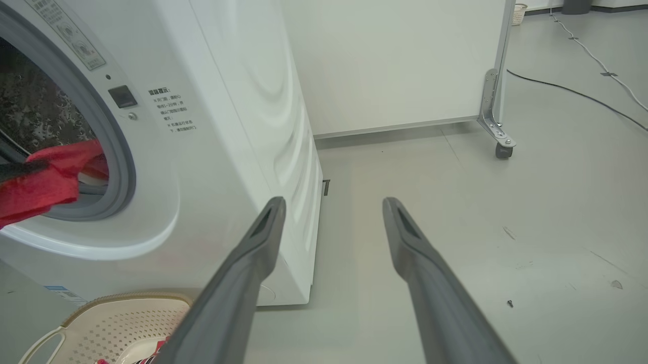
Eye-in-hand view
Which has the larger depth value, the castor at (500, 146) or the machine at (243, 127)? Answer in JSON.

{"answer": "castor"}

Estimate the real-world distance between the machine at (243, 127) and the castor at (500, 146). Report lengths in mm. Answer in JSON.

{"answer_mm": 802}

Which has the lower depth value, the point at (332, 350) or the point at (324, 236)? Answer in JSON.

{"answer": "point at (332, 350)"}

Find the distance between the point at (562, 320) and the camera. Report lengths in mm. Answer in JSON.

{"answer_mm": 421}

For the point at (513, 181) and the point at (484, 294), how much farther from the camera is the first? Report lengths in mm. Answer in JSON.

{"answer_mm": 212}

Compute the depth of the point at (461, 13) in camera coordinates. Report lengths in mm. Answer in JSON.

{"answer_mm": 678}

